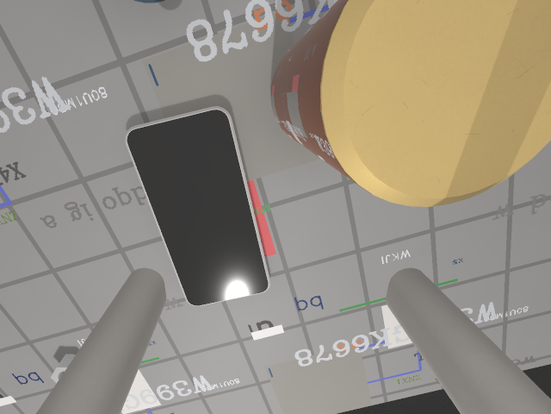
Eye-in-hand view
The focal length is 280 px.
How far does the can @ (435, 90) sit from the gripper fingertips? In cm, please. Say it as you would aloud.
Eight centimetres

Compared with the jaws, is the phone @ (201, 203) on the left or the right?
Left

Is the gripper to the left of point (159, 356) in the image? (yes/no)
No

